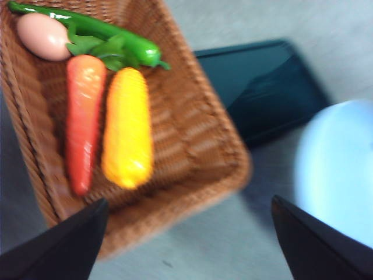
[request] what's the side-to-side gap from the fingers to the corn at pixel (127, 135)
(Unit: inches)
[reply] It comes to 2.5 in left.
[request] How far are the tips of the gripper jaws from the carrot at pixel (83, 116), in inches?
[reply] That's about 7.3 in.
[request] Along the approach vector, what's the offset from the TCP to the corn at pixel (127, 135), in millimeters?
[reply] About 138 mm, forward only.
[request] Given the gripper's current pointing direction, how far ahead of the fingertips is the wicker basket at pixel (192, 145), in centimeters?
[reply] 19.4 cm.
